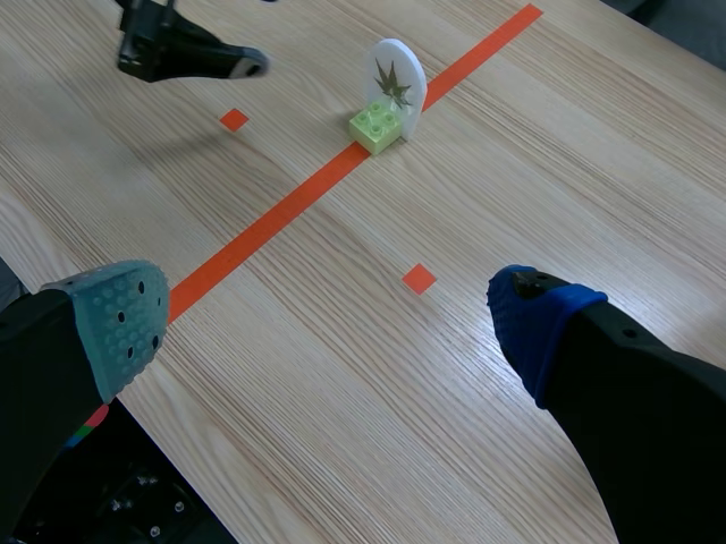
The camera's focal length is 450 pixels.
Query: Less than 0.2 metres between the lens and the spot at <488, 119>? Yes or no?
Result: No.
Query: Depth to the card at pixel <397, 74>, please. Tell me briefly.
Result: Roughly 0.330 metres.
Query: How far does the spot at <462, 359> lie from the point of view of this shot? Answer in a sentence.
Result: I'd estimate 0.317 metres.
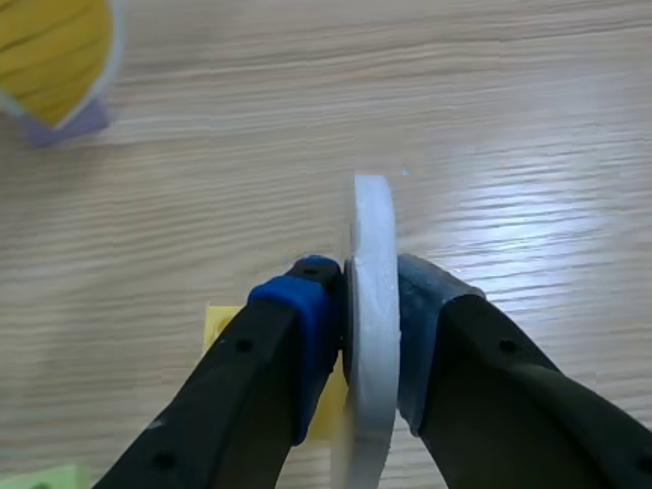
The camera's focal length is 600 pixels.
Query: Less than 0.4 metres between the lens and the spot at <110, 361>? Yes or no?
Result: Yes.
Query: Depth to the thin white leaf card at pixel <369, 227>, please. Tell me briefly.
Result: Roughly 0.127 metres.
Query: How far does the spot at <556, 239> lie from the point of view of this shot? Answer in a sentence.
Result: I'd estimate 0.209 metres.
